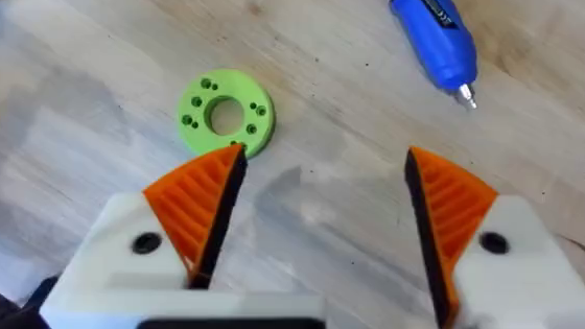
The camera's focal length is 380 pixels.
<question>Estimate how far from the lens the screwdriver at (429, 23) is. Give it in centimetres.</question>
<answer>33.4</answer>
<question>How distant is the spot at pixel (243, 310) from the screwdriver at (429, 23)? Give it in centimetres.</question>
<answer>31.6</answer>
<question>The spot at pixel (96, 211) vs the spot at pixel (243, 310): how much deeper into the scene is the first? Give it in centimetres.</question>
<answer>28.0</answer>
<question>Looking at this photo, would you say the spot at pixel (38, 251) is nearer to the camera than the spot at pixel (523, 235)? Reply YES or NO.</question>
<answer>NO</answer>
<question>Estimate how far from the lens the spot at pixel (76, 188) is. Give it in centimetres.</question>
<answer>38.3</answer>
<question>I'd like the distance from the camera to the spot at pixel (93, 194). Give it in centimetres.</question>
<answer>38.2</answer>
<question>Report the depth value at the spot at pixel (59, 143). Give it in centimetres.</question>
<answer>38.5</answer>
